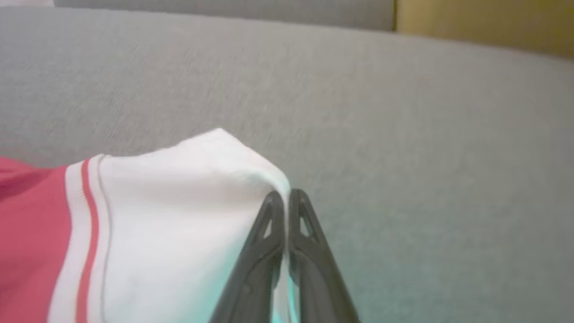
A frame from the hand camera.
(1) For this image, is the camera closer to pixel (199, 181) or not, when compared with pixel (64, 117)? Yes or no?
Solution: Yes.
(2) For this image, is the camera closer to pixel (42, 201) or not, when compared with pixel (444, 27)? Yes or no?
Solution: Yes.
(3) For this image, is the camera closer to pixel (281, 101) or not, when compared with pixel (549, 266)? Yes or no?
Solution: No.
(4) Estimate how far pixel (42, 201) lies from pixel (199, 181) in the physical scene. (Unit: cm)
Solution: 9.0 cm.
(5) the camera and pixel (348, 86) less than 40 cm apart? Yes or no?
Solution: Yes.
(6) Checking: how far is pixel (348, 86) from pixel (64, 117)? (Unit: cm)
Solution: 21.2 cm.
